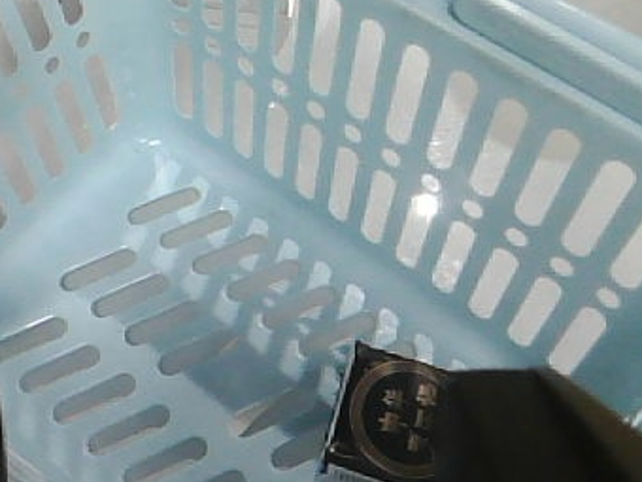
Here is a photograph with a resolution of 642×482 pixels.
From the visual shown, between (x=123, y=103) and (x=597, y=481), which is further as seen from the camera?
(x=123, y=103)

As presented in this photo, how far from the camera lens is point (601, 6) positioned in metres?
0.54

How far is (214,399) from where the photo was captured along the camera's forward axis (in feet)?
1.37

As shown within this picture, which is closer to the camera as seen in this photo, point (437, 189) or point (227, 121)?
point (437, 189)

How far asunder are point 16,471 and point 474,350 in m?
0.21

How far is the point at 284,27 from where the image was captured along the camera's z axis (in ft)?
1.19

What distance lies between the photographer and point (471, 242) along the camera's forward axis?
386mm

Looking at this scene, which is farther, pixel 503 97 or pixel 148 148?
pixel 148 148

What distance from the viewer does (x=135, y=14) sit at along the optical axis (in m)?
0.40

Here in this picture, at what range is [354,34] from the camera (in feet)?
1.12

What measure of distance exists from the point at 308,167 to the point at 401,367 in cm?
9.7

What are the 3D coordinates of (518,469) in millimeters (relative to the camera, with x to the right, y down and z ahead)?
(20, 23, 100)

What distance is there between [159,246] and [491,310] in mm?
158

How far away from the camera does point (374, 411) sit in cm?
39.0

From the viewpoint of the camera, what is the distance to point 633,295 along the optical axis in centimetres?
34.2

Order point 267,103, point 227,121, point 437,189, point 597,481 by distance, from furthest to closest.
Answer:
point 227,121
point 267,103
point 437,189
point 597,481

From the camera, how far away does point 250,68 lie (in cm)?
39.8

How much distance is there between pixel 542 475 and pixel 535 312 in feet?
0.98

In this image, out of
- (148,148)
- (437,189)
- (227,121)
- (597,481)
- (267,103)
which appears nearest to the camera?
(597,481)

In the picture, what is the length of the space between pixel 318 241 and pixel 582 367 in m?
0.13

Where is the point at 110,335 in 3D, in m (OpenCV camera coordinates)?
(-0.098, 0.044, 0.429)

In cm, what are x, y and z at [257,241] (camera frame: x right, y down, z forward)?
(-3.1, 0.0, 45.6)

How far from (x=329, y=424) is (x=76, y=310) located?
0.13 metres
